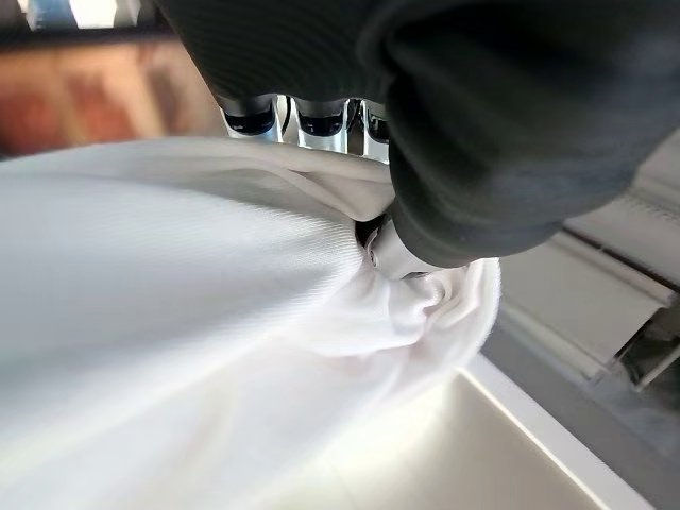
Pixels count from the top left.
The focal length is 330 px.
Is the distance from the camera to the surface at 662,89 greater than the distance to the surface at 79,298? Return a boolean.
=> False
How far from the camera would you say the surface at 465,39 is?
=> The camera's distance to the surface at 465,39 comes out to 0.05 m.
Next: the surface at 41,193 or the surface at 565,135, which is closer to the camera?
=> Between the surface at 565,135 and the surface at 41,193, the nearer to the camera turns out to be the surface at 565,135.
